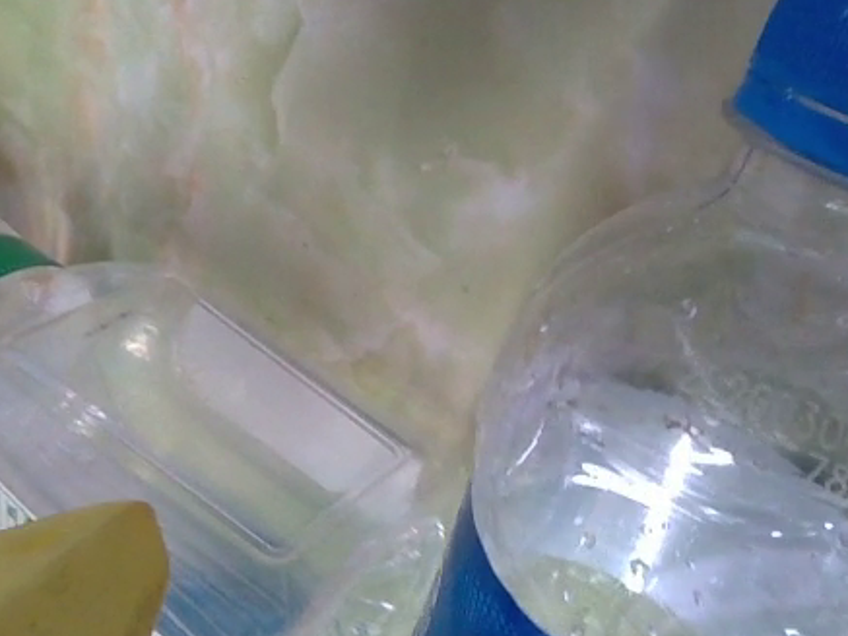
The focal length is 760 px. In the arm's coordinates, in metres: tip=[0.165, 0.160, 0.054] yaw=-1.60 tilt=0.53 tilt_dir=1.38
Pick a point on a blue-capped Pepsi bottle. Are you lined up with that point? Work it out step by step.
Blue-capped Pepsi bottle: at (753, 429)
Where the gripper would land: (539, 531)
Error right in the picture ≈ 0.023 m
Error up in the picture ≈ 0.016 m
Picture right, in the arm's axes = (cos(yaw), sin(yaw)) = (cos(-1.60), sin(-1.60)) = (-0.029, -1.000)
Picture up, in the arm's axes = (-sin(yaw), cos(yaw)) = (1.000, -0.029)
Move = error right × picture right + error up × picture up = 0.023 × (-0.029, -1.000) + 0.016 × (1.000, -0.029) = (0.015, -0.023) m
New position = tip + move = (0.165, 0.160) + (0.015, -0.023) = (0.180, 0.137) m
Distance to move = √(0.015² + (-0.023)²) = 0.027 m
Lined up (within 0.02 m)? 0.027 ≥ 0.02, so no
